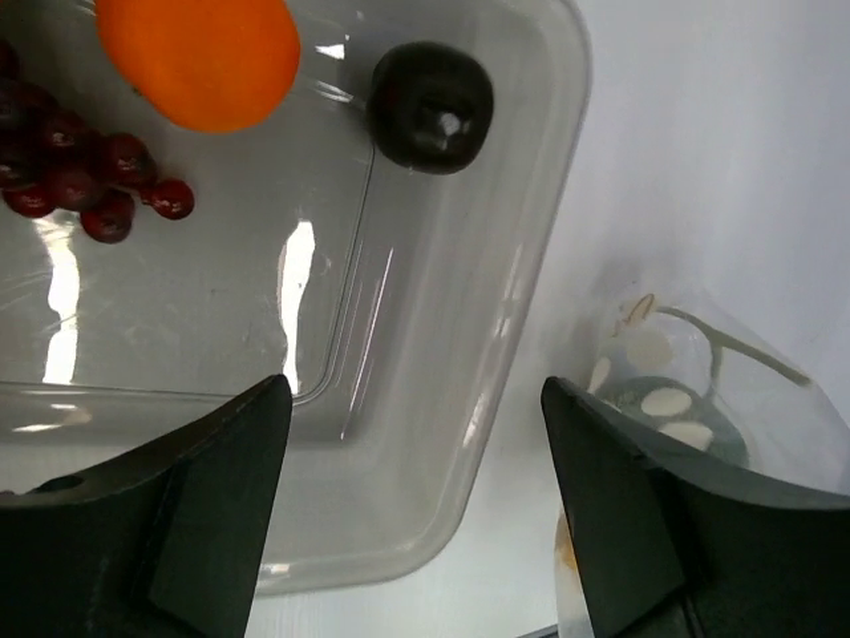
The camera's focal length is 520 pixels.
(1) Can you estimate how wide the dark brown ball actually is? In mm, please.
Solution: The dark brown ball: about 61 mm.
